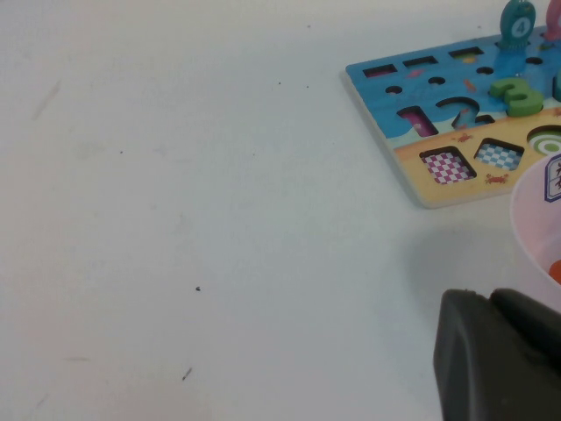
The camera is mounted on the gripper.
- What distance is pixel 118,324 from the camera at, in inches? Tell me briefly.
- Looking through the camera, pixel 118,324 is about 11.8 in away.
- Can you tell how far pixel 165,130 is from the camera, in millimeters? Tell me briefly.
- Pixel 165,130 has a depth from the camera of 435 mm.
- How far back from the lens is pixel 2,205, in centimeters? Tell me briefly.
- From where the picture was taken, pixel 2,205 is about 38.9 cm away.
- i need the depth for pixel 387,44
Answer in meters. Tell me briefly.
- The z-distance from the camera to pixel 387,44 is 0.502 m.
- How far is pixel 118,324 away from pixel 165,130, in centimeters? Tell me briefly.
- The distance from pixel 118,324 to pixel 165,130 is 18.8 cm.
